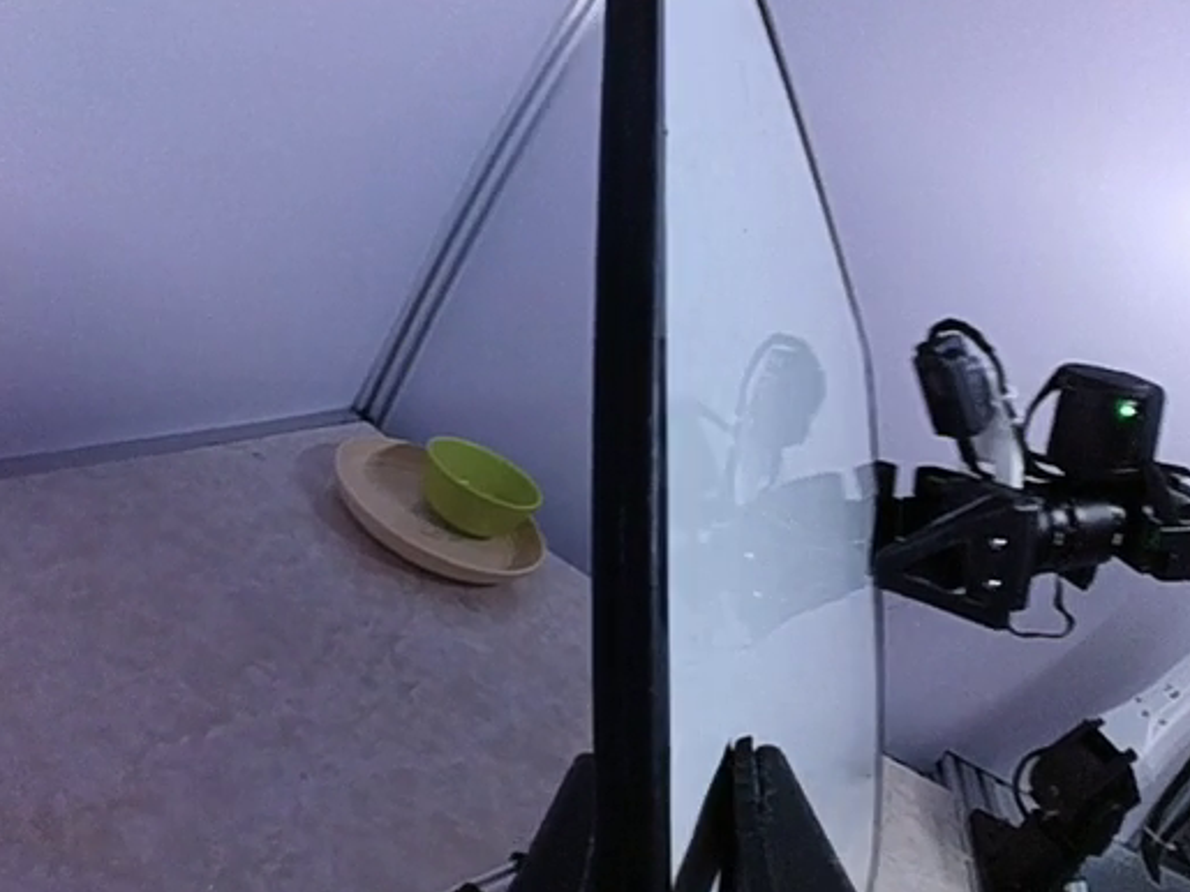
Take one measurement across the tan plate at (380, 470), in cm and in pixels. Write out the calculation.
Physical size ≈ 18.7 cm
Opposite edges: (337, 454), (521, 574)
Size in pixels = √((521 - 337)² + (574 - 454)²) = 220 px
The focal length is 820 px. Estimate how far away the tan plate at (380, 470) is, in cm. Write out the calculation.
Depth = focal length × physical size / size in pixels = 820 × 18.7 / 220 = 69.7 cm
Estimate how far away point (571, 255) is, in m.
0.85
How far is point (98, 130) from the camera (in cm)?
38.4
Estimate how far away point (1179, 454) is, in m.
0.72
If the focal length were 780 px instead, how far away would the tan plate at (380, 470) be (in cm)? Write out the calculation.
Depth = focal length × physical size / size in pixels = 780 × 18.7 / 220 = 66.3 cm
